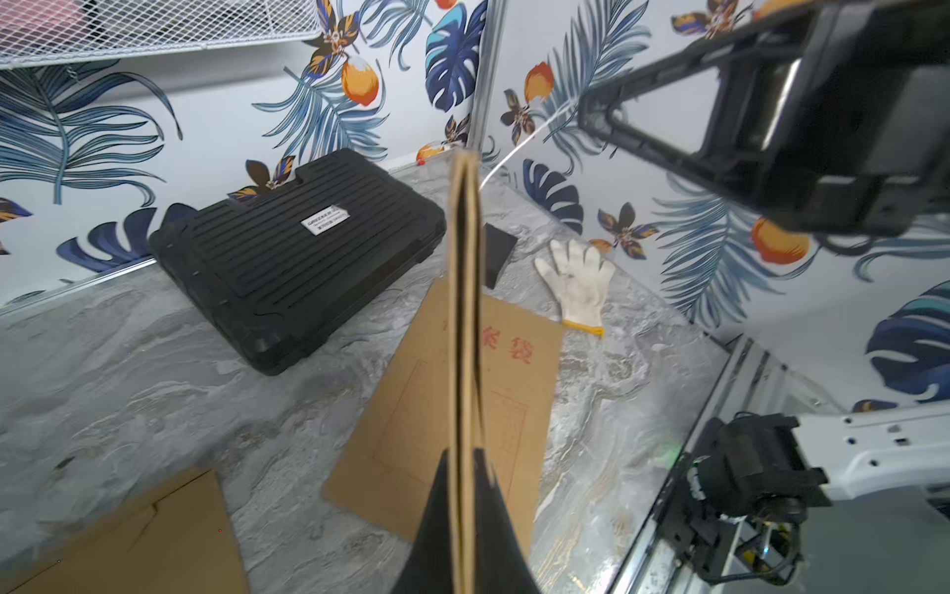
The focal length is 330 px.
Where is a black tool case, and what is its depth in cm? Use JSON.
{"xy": [278, 263], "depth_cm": 46.3}
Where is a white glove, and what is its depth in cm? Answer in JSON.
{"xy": [579, 283], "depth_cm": 63.0}
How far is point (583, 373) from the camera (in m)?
0.52
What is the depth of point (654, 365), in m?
0.55
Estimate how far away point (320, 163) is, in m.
0.62
